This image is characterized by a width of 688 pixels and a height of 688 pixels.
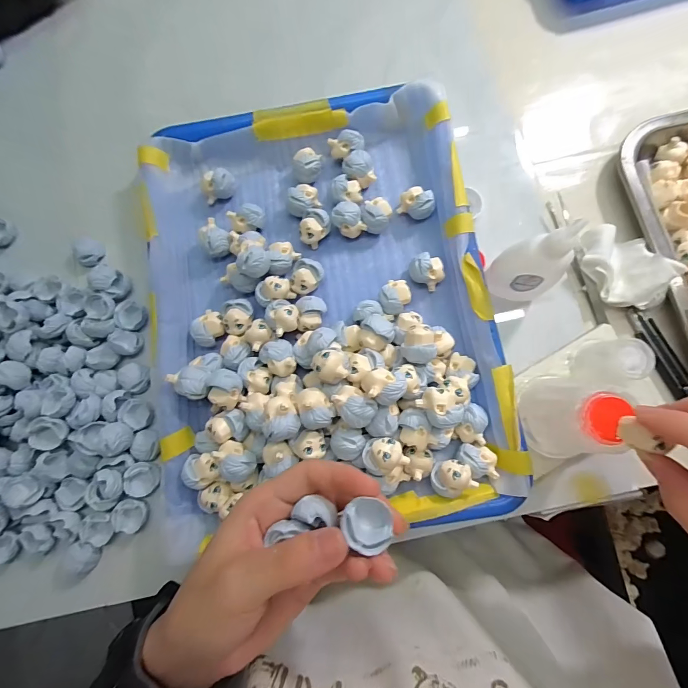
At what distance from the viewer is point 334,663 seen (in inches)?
8.49

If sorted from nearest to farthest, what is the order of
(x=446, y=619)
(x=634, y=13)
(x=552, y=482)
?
1. (x=446, y=619)
2. (x=552, y=482)
3. (x=634, y=13)

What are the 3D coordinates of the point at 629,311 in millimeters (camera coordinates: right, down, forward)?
(223, -26, 281)

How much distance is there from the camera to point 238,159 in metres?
0.311

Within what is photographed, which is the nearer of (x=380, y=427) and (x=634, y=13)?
(x=380, y=427)

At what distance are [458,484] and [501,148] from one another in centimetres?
28.3

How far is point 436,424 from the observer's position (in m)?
0.229

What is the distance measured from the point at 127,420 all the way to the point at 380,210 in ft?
0.834

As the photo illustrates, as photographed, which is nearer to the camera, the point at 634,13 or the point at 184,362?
the point at 184,362

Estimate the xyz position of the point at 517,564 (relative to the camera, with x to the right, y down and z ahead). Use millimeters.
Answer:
(172, 220, 358)

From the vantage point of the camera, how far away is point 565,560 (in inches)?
14.14

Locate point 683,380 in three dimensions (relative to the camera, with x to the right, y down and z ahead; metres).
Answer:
(0.252, 0.027, 0.268)

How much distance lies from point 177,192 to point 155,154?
0.033m

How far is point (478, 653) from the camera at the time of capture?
0.212m

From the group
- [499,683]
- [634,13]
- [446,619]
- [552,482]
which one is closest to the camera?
[499,683]

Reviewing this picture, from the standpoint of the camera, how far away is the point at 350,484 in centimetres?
17.3

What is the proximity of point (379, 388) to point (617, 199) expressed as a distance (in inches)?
10.31

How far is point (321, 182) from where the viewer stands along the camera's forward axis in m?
0.309

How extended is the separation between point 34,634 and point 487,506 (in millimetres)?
851

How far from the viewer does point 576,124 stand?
0.307 meters

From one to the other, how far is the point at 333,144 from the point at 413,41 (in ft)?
0.492

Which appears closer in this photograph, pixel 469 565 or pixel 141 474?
pixel 141 474

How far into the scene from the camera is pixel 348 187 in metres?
0.289
